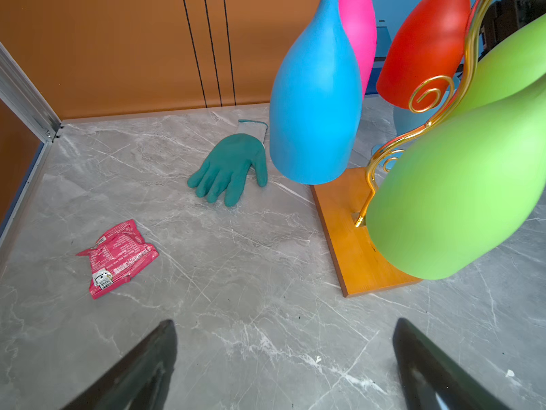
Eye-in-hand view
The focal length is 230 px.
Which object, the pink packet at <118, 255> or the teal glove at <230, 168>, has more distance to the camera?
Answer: The teal glove
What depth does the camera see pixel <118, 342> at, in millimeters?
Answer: 297 mm
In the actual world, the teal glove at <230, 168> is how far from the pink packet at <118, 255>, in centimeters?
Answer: 21.2 cm
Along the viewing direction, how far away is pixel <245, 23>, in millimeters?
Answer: 471 mm
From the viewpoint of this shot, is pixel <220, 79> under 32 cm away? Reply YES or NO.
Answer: NO
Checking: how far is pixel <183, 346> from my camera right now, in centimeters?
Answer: 29.6 cm
